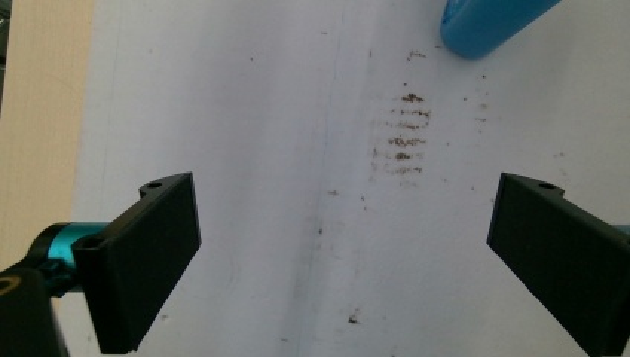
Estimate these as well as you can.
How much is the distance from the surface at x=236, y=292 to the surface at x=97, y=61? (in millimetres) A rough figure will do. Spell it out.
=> Two hundred nineteen millimetres
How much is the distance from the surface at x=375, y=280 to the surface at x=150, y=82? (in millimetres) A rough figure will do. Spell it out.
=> Two hundred thirty-nine millimetres
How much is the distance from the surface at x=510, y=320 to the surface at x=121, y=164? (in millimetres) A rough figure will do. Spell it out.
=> Three hundred thirty-two millimetres
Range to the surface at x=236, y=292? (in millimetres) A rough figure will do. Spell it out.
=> Two hundred fifty-eight millimetres
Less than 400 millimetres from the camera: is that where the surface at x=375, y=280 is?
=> Yes
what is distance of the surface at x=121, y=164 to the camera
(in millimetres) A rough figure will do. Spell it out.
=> Two hundred sixty-two millimetres
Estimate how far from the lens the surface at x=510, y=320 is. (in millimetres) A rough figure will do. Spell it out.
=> Two hundred forty-six millimetres
